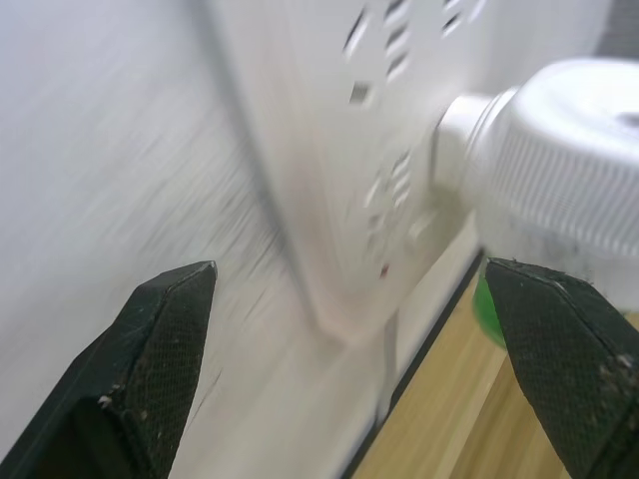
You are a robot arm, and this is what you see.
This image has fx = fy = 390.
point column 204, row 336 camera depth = 9.1 cm
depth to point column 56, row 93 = 7.1 cm
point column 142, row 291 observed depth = 7.6 cm
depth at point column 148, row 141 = 8.5 cm
